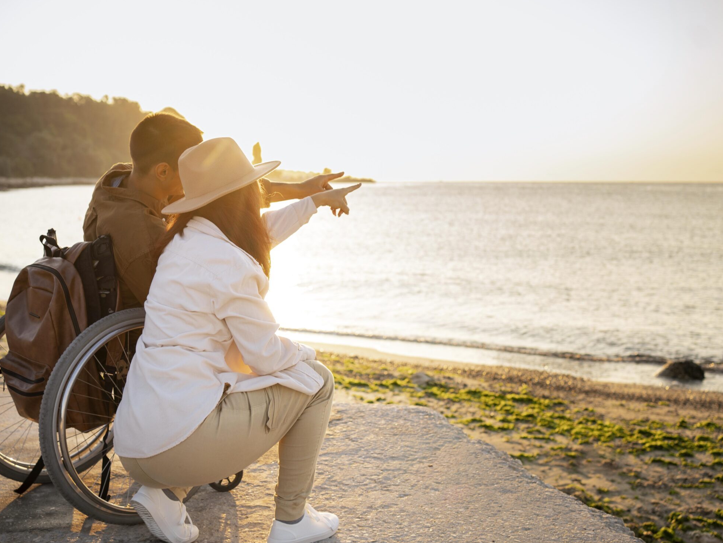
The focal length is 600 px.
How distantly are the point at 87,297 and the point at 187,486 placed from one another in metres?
0.89

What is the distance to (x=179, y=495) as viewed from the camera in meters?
2.33

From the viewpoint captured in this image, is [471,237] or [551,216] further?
[551,216]

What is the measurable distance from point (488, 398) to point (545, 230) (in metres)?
41.2

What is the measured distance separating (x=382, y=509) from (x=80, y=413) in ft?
4.45

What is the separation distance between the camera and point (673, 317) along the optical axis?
15.2 metres

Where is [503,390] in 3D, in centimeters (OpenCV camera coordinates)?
(181, 151, 757)

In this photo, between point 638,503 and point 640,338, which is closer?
point 638,503

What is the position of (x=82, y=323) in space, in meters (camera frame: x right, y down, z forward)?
(-1.12, 0.21, 2.41)

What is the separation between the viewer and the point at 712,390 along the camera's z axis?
30.8 feet

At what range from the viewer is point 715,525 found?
3.90 meters

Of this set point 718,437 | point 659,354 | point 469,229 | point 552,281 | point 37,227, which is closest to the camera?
point 718,437

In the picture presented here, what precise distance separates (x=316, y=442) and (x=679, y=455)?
4334mm

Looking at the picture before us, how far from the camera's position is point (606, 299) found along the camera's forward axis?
17.7m

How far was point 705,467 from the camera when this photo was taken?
16.4 feet

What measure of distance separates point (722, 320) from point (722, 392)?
6.57 m

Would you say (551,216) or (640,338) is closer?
(640,338)

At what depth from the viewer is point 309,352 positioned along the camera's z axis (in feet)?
7.34

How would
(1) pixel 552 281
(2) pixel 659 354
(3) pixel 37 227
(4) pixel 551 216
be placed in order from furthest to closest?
1. (4) pixel 551 216
2. (3) pixel 37 227
3. (1) pixel 552 281
4. (2) pixel 659 354

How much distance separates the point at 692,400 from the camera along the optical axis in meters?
8.37

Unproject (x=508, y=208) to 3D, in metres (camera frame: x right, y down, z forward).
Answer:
(19.28, -8.24, 78.78)

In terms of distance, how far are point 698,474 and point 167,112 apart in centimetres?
483

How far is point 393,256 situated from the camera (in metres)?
28.7
